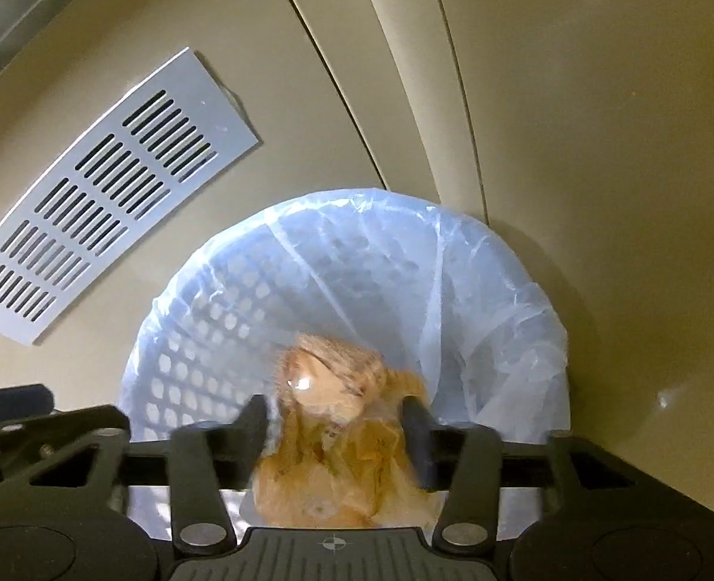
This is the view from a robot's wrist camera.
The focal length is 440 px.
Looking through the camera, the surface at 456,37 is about 18.4 cm away.
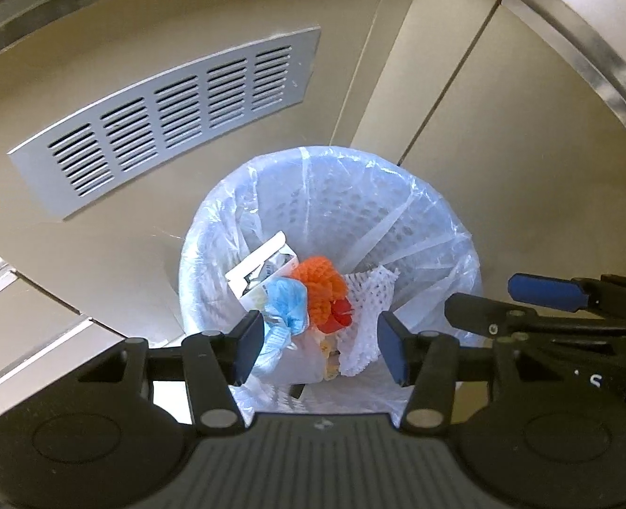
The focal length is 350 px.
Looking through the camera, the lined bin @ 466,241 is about 28.8 cm away.
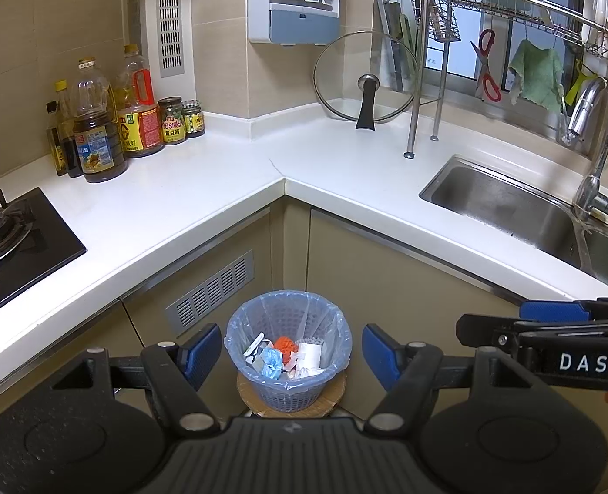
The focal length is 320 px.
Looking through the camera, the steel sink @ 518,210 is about 75.6 cm away.
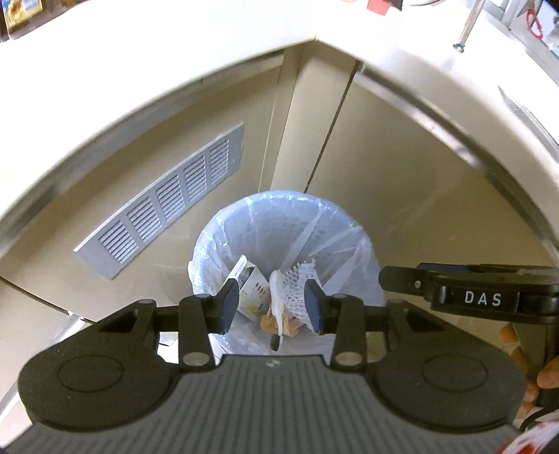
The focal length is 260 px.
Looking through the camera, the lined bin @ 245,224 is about 36.6 cm away.
